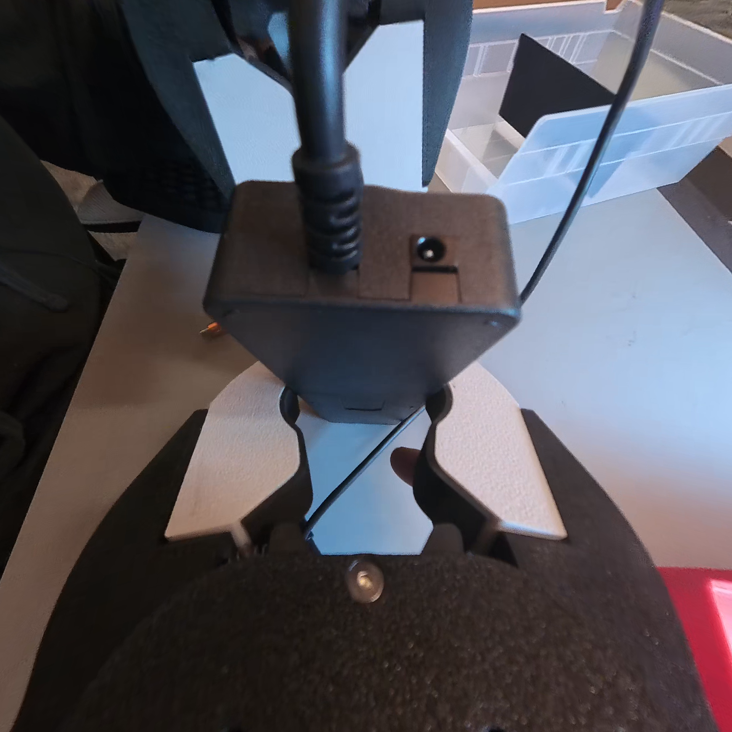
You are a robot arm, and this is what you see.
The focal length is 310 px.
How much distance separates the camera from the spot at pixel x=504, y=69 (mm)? 365 millimeters
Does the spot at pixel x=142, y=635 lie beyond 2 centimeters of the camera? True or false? true
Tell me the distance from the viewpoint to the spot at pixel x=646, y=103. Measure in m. 0.230 meters
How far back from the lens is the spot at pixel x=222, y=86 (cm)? 9.0 centimeters
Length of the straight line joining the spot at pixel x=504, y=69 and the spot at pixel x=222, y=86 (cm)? 43.7 centimeters
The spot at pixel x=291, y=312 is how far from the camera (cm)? 4.4 centimeters
